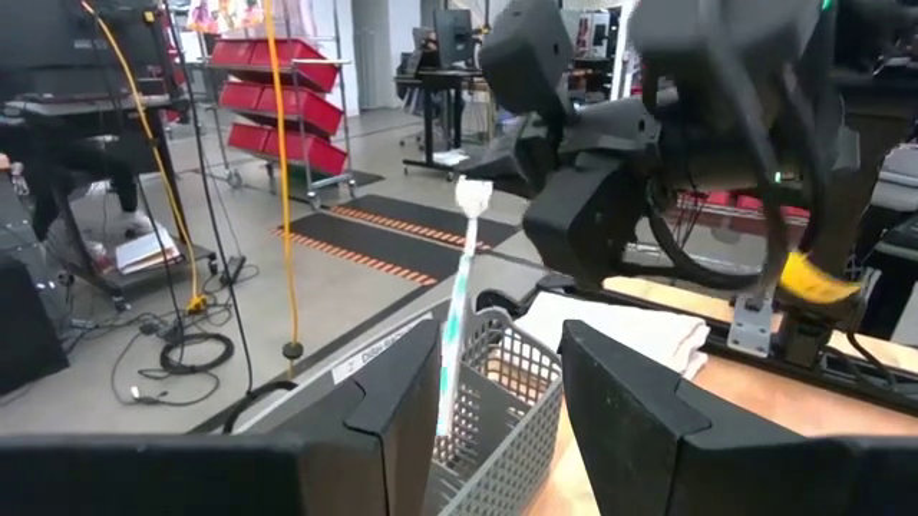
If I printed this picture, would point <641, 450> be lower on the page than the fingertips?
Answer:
yes
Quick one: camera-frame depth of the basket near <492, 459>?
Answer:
34.0 cm
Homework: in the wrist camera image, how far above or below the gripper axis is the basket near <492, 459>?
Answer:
down by 19.6 cm
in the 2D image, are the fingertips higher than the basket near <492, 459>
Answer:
yes
